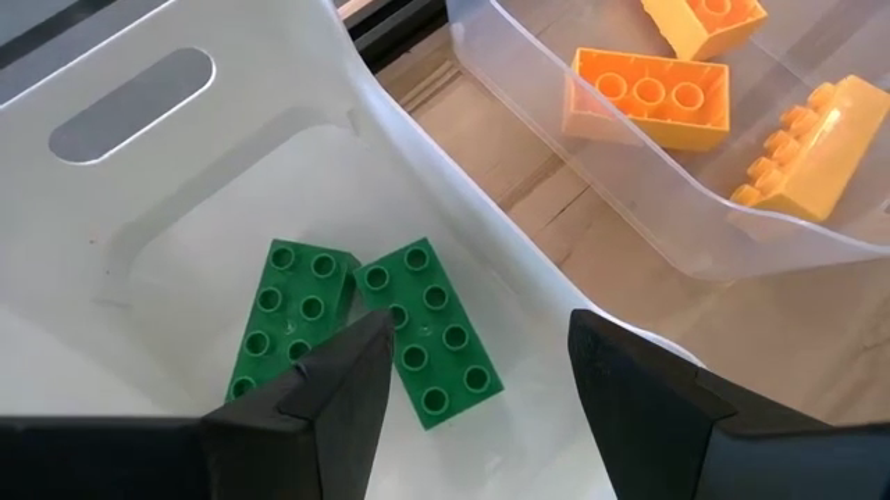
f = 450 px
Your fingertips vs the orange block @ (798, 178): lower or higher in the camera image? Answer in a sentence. The fingertips are lower in the camera image.
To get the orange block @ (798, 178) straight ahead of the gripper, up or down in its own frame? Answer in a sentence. In the gripper frame, the vertical direction toward the orange block @ (798, 178) is up.
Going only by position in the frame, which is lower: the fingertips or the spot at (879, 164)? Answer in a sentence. The fingertips are lower in the frame.
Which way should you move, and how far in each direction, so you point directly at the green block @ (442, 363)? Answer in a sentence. I'd say 12 mm to the left and 38 mm down.
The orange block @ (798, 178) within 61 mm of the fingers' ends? No.
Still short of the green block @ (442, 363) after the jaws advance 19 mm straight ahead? Yes.
